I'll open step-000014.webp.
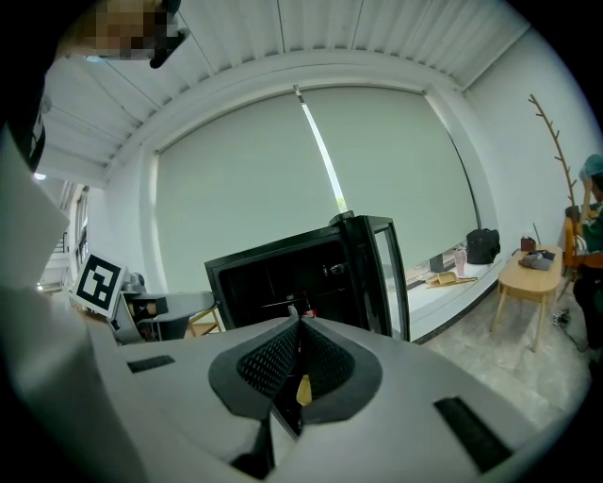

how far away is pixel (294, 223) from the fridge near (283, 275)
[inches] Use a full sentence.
Between the fridge near (283, 275) and pixel (294, 223), the distance is 19.9 in.
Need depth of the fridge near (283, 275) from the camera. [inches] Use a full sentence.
The distance between the lens and the fridge near (283, 275) is 24.7 in.
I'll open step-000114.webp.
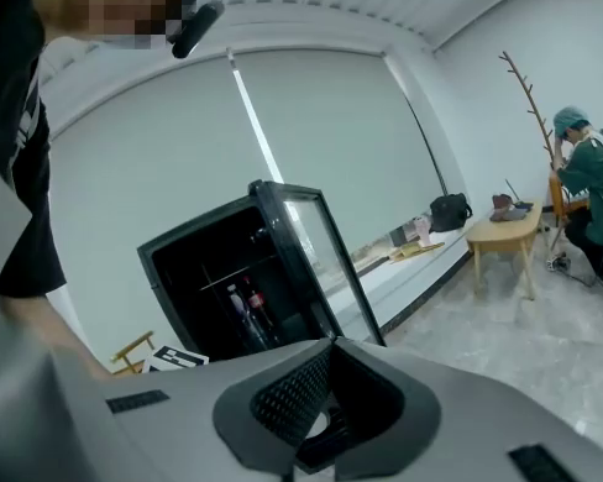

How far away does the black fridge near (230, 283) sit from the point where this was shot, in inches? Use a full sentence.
Looking through the camera, the black fridge near (230, 283) is about 30.1 in away.
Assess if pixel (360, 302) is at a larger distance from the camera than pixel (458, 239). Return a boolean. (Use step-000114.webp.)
False
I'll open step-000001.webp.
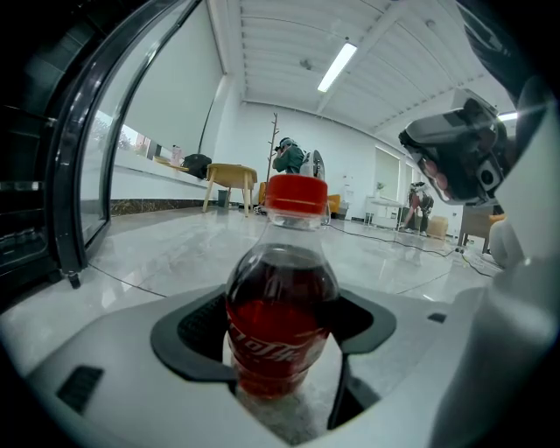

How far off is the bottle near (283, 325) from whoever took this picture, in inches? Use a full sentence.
The distance between the lens and the bottle near (283, 325) is 2.5 in.
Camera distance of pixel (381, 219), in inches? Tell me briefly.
The depth of pixel (381, 219) is 77.6 in.
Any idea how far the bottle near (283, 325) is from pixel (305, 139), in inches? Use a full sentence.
Taking depth into account, the bottle near (283, 325) and pixel (305, 139) are 145.2 in apart.
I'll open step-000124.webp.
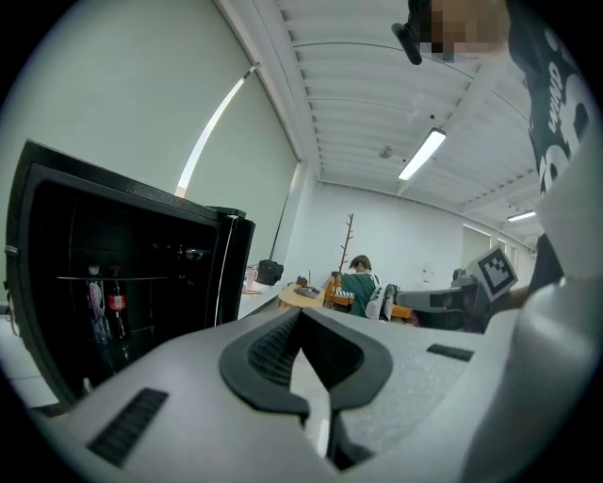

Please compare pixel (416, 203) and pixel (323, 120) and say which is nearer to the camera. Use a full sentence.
Of pixel (416, 203) and pixel (323, 120), nearest the camera position is pixel (323, 120).
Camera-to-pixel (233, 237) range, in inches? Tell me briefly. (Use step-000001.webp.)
Looking through the camera, pixel (233, 237) is about 19.9 in away.
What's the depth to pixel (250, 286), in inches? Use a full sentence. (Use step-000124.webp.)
From where the picture was taken, pixel (250, 286) is about 62.2 in away.
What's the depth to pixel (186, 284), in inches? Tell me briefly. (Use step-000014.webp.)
The picture puts pixel (186, 284) at a depth of 42.4 in.
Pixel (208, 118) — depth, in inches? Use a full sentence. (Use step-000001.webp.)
The distance from the camera to pixel (208, 118) comes out to 68.6 in.
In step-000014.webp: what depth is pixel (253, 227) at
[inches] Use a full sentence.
From where the picture was taken, pixel (253, 227) is about 41.2 in away.
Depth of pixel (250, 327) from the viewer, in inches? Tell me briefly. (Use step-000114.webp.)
Along the camera's viewing axis, pixel (250, 327) is 28.8 in out.
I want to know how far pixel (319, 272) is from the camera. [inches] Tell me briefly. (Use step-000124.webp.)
The distance between the lens and pixel (319, 272) is 126.1 in.
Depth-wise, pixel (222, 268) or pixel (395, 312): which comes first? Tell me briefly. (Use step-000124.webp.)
Depth-wise, of pixel (222, 268) and pixel (395, 312), the nearer is pixel (222, 268).
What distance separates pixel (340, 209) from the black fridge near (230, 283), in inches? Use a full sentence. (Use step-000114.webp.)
The black fridge near (230, 283) lies at a distance from pixel (340, 209) of about 36.2 in.
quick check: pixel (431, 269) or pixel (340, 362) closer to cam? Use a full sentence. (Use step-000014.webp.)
Of pixel (340, 362) and pixel (431, 269), the one nearer the lens is pixel (340, 362).
